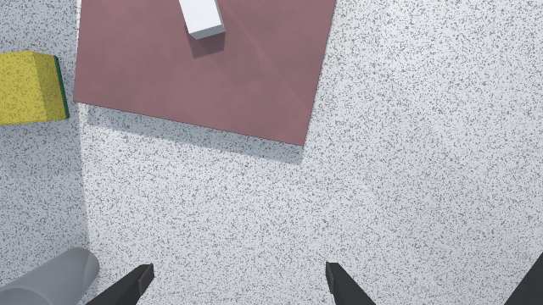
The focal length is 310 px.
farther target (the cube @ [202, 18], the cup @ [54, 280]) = cup
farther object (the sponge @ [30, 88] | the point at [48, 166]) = point at [48, 166]
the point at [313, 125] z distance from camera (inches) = 14
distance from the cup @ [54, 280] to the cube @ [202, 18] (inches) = 11
